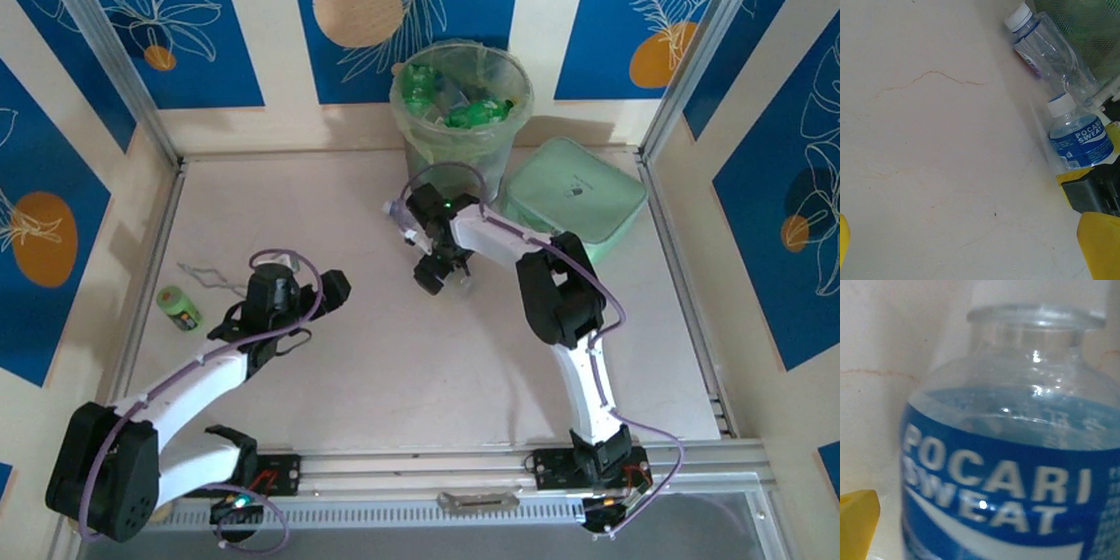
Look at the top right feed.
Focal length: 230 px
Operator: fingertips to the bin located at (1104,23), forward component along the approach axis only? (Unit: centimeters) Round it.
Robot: 26
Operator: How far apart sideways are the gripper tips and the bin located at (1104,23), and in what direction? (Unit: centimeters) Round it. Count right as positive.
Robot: 18
